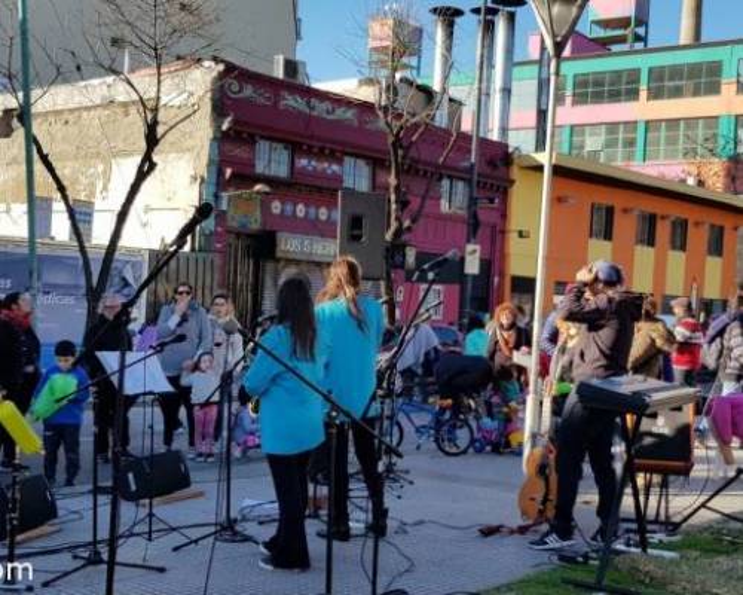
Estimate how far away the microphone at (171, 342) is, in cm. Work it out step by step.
Edge pixels: (152, 348), (185, 334)
Real size parallel to the image plane ~ 21.3 cm
Size in pixels = sqrt((185 - 152)**2 + (348 - 334)**2) = 36 px
Focal length ~ 990 px
Distance = focal length * real size / size in pixels = 990 * 21.3 / 36 = 585.8 cm
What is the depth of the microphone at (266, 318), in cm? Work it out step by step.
Edge pixels: (258, 320), (276, 317)
Real size parallel to the image plane ~ 11.3 cm
Size in pixels = sqrt((276 - 258)**2 + (320 - 317)**2) = 18 px
Distance = focal length * real size / size in pixels = 990 * 11.3 / 18 = 621.5 cm
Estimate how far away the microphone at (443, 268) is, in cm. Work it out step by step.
Edge pixels: (415, 265), (462, 269)
Real size parallel to the image plane ~ 34.5 cm
Size in pixels = sqrt((462 - 415)**2 + (269 - 265)**2) = 47 px
Distance = focal length * real size / size in pixels = 990 * 34.5 / 47 = 726.7 cm
